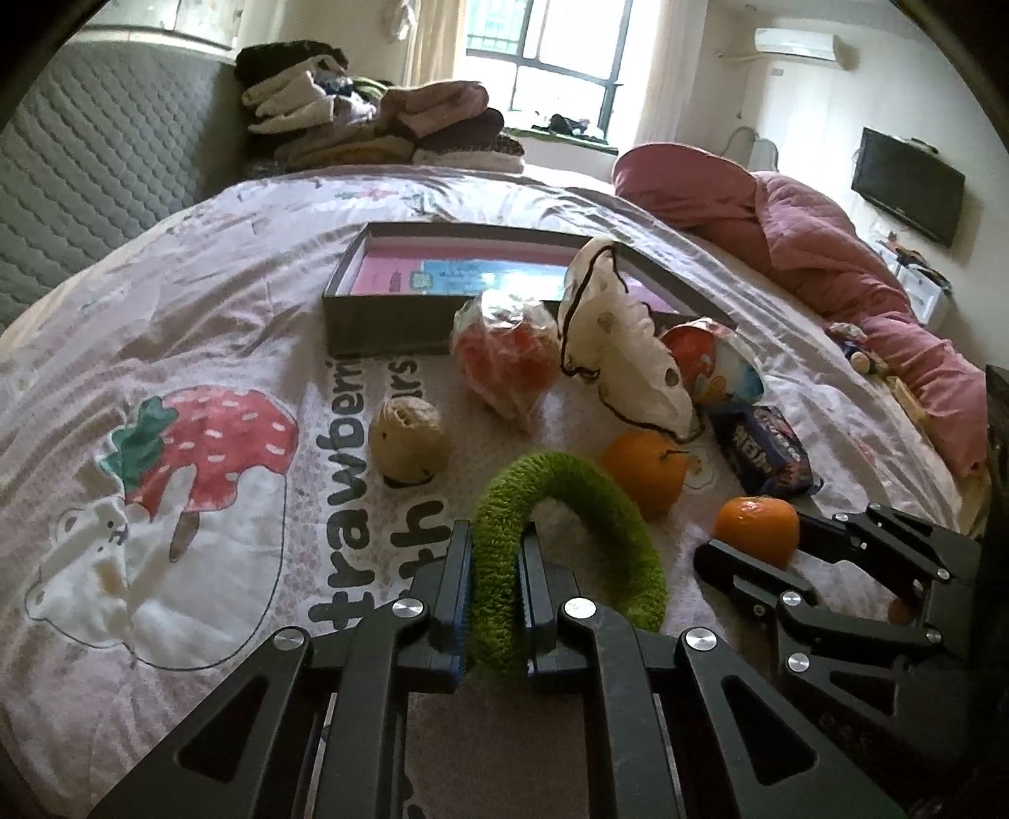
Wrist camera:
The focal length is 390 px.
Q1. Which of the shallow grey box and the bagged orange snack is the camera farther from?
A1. The shallow grey box

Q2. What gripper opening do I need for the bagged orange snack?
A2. About 5.2 centimetres

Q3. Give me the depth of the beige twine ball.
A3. About 14.3 centimetres

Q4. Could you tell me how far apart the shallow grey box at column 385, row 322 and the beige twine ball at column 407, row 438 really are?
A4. About 10.0 centimetres

